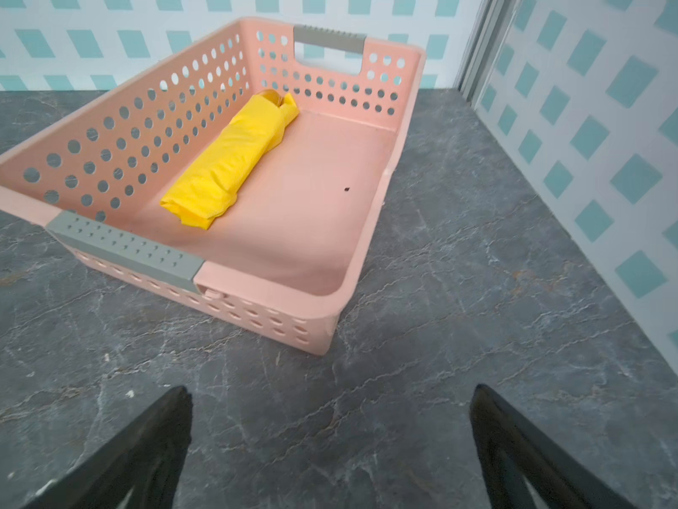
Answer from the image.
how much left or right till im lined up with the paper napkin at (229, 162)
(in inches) left: 3.4
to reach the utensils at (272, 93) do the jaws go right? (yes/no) no
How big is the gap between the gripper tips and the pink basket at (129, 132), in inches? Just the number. 9.5
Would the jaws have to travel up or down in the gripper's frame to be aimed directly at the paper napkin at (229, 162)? up
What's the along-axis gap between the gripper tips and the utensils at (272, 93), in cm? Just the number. 30.6
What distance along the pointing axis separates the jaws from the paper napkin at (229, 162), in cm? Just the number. 19.6
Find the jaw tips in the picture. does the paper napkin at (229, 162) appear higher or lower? higher
